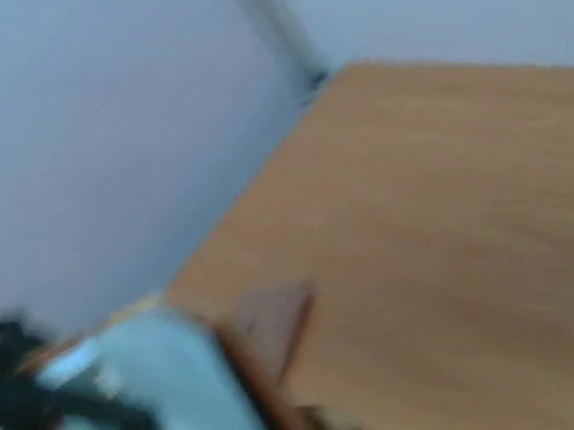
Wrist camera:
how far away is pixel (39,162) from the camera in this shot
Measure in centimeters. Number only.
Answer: 73.8
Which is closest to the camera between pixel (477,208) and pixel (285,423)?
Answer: pixel (285,423)
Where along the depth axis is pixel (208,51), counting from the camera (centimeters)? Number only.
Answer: 86.4
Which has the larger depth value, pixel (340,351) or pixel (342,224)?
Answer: pixel (342,224)
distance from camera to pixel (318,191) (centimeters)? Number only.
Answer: 76.8
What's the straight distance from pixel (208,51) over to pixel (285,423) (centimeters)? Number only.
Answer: 71.3
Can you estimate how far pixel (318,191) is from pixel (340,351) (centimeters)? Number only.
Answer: 22.0
